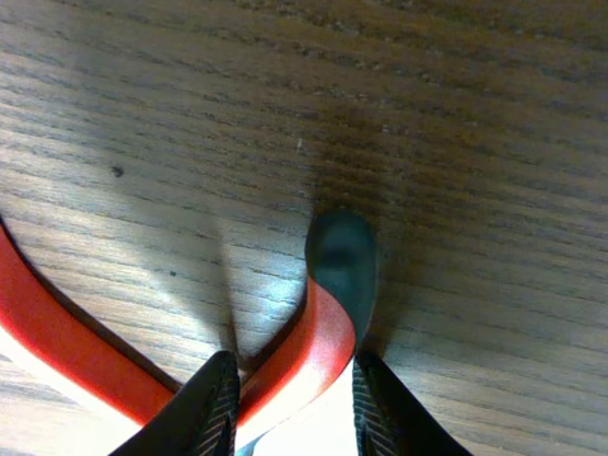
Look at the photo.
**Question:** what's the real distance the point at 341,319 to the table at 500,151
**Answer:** 4 centimeters

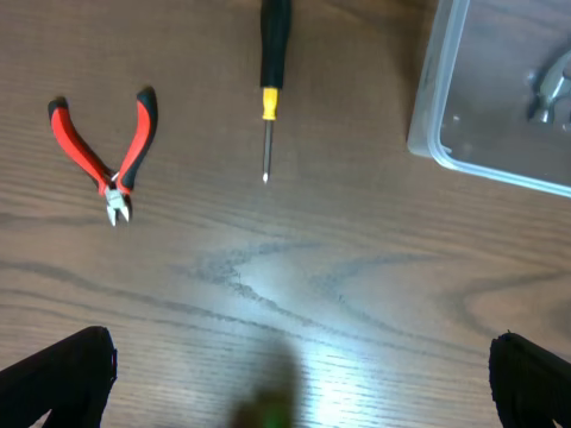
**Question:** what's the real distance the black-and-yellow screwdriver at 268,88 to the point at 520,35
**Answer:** 21 centimeters

